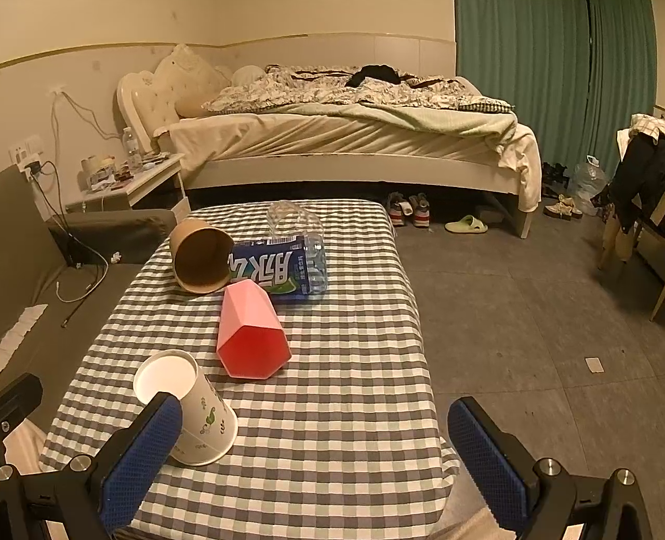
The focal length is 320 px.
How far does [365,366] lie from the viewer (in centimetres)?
29.7

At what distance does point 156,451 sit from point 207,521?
0.17 m

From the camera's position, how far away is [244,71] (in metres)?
1.76

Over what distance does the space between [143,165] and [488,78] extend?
2.84 metres

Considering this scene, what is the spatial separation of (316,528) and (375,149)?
1.43 metres

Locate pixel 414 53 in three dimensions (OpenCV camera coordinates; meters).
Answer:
(0.724, -1.892, 2.245)

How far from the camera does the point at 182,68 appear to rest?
1.66 meters

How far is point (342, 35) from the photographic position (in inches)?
86.80

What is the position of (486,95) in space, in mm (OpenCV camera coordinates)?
(1426, -1650, 2403)

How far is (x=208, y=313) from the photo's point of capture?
0.36 metres

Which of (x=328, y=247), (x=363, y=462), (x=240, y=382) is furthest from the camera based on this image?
(x=328, y=247)

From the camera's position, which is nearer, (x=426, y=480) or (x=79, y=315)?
(x=426, y=480)

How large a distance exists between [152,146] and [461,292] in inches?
64.49

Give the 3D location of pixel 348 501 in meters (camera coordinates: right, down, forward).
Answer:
(0.014, 0.167, 0.189)

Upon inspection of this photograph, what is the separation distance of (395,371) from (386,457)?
0.09 metres

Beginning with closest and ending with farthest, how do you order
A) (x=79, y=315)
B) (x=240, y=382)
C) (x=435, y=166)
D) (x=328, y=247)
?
(x=240, y=382) → (x=328, y=247) → (x=79, y=315) → (x=435, y=166)

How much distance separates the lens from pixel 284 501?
7.40 inches

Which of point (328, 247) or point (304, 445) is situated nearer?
point (304, 445)

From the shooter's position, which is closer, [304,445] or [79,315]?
[304,445]

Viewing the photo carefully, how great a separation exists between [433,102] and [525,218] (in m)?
0.76

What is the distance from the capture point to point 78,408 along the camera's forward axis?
9.28 inches

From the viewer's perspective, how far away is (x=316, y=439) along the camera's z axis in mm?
234

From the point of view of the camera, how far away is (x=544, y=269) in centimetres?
131.4
